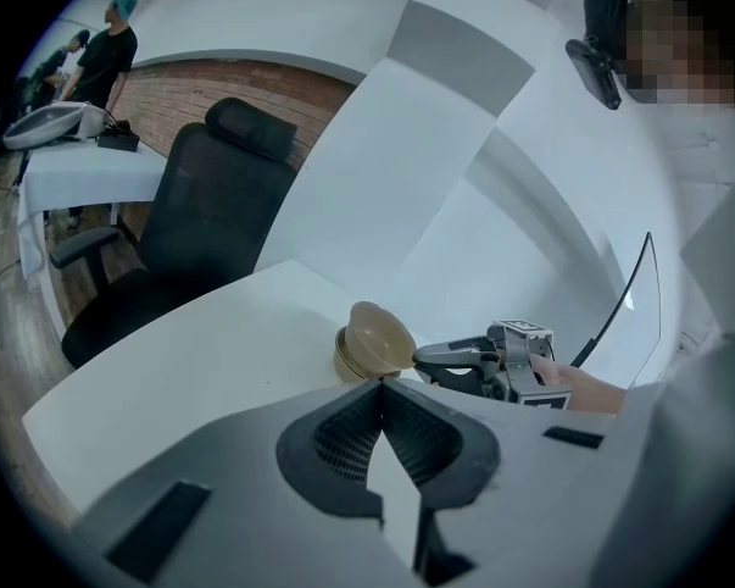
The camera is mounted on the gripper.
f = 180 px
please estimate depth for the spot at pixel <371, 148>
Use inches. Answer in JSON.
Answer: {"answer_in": 16.8}
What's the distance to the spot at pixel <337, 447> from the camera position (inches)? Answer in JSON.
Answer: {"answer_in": 2.7}
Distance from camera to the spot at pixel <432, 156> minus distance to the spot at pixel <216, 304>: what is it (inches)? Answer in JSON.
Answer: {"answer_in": 7.1}
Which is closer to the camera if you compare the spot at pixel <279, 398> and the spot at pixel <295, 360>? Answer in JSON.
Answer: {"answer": "spot at pixel <279, 398>"}
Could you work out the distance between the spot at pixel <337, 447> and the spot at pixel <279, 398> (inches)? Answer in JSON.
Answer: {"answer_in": 6.3}
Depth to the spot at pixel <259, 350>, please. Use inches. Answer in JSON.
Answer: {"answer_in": 8.8}
